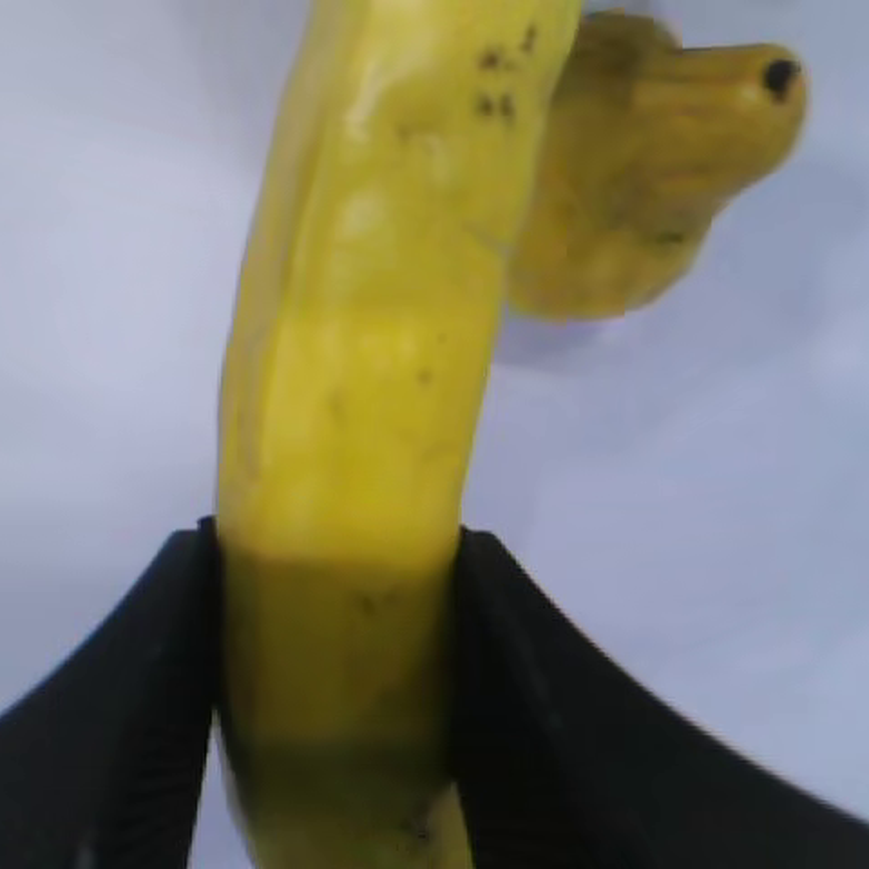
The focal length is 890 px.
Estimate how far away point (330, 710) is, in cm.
9.8
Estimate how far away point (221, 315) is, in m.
0.25
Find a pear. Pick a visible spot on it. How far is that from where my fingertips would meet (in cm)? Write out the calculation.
Where the fingertips would meet: pixel (330, 587), depth ≈ 12.1 cm
Pear: pixel (643, 163), depth ≈ 18.4 cm
Forward = object depth − fingertip depth = 18.4 − 12.1 = 6.3 cm
Right of the fingertips ≈ 6.4 cm
Down from the fingertips ≈ -7.4 cm
Straight-line distance = √(forward² + right² + down²) = √(6.3² + 6.4² + (-7.4)²) = 11.6 cm
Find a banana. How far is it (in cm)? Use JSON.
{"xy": [362, 362], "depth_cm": 9.4}
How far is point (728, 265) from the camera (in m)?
0.30
